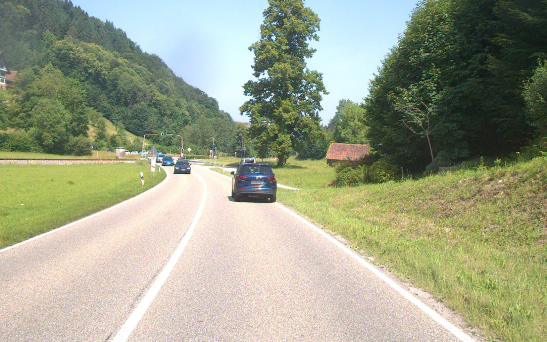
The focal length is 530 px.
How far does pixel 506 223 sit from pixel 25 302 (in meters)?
7.89

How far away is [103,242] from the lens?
10553mm

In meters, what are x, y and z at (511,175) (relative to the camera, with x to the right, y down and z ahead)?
(5.27, 0.10, 11.78)

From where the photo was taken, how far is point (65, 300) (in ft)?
20.0

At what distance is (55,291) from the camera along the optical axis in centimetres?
653

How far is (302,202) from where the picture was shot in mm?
20995

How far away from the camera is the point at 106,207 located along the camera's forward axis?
18.3 metres

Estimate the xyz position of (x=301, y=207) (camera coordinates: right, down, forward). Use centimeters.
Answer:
(102, 123, 1917)

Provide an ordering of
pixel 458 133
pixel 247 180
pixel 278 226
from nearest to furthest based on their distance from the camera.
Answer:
pixel 278 226, pixel 247 180, pixel 458 133

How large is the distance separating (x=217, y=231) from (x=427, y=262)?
5.89 m

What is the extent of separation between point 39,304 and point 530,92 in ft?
52.9

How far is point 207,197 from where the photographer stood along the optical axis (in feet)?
82.0

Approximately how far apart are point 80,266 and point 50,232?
4378 mm

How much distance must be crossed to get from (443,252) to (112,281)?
5.21 meters

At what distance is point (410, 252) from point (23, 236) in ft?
25.3

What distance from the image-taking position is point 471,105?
29796 mm

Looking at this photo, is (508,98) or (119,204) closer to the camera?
(119,204)

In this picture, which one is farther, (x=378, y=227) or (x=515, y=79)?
(x=515, y=79)

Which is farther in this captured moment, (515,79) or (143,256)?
(515,79)

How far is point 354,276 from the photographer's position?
7.65 meters

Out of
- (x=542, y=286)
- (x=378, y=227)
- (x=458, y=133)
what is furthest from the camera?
(x=458, y=133)

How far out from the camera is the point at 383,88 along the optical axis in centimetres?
2945

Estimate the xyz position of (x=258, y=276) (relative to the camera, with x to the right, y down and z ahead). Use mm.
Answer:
(-213, 1401, 7447)
